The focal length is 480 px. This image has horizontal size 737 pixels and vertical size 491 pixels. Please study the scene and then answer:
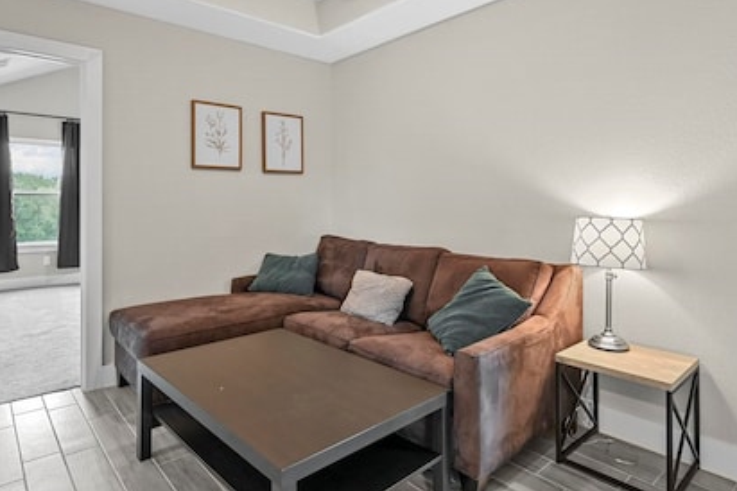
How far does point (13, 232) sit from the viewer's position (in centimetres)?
656

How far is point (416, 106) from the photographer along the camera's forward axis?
12.2ft

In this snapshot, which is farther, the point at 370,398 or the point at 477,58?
the point at 477,58

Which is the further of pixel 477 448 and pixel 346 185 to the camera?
pixel 346 185

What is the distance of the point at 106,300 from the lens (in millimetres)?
3258

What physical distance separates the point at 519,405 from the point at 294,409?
106cm

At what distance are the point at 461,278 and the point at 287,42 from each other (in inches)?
95.5

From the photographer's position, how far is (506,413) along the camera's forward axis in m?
2.21

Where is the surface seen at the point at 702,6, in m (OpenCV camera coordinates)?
(1.60, -1.16, 2.24)

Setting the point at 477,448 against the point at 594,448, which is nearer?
the point at 477,448

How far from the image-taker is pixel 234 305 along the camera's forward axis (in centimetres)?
329

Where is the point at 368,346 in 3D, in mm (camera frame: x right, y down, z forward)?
(-4, 526, 2594)

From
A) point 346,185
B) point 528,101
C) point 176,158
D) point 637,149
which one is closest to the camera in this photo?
point 637,149

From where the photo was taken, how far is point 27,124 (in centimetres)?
656

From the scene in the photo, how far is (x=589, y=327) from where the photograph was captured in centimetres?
280

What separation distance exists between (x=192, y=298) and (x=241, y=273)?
1.71 ft

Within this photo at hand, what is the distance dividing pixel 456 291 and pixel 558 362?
736mm

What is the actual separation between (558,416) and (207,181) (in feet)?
9.50

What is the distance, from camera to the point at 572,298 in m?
2.70

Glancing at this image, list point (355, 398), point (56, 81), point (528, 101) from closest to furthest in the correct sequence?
point (355, 398) → point (528, 101) → point (56, 81)

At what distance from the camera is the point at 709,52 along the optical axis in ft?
7.37

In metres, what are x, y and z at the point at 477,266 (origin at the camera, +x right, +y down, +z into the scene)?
(0.67, 0.11, 2.99)

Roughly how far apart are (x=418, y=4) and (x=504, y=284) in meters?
1.94
